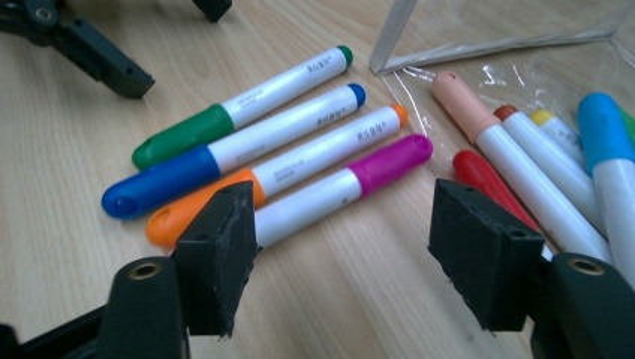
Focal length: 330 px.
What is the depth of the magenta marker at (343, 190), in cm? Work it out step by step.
True size ≈ 1.4 cm
Endpoints: (335, 174), (350, 203)
Size in pixels = √((350 - 335)² + (203 - 174)²) = 33 px
Depth = focal length · true size / size in pixels = 330 · 1.4 / 33 = 14.0 cm
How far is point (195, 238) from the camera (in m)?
0.066
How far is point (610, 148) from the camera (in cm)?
14.9
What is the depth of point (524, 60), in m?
0.226
